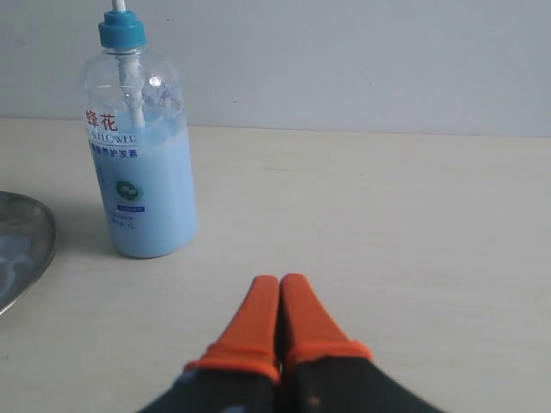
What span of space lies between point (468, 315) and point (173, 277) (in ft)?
0.86

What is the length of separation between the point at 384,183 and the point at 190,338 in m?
0.32

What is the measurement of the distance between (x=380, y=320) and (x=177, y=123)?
243mm

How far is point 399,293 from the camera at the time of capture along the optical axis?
0.38 metres

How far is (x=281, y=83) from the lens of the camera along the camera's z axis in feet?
2.16

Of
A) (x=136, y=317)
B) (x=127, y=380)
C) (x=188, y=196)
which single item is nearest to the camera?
(x=127, y=380)

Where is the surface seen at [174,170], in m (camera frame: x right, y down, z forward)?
(-0.091, -0.018, 0.386)

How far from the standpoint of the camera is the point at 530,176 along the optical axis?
0.57 meters

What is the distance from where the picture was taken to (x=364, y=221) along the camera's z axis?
0.48 meters

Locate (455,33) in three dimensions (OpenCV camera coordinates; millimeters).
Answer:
(251, -217, 592)

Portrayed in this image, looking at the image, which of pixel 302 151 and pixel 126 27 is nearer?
pixel 126 27

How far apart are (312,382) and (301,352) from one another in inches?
0.40

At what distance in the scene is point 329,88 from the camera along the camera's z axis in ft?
2.15

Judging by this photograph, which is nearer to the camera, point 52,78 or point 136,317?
point 136,317

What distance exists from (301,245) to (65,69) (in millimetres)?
497

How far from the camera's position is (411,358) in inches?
12.78

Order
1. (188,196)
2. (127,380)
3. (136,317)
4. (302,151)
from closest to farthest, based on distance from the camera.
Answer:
(127,380) < (136,317) < (188,196) < (302,151)

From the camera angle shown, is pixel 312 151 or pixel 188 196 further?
pixel 312 151

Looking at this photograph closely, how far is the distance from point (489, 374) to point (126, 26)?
0.38 meters

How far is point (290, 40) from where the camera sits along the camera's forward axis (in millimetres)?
620

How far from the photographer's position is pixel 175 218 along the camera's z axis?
0.41m

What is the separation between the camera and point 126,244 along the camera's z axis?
41.6cm

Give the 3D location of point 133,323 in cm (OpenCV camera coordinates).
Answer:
(-11.7, 10.9, 35.3)
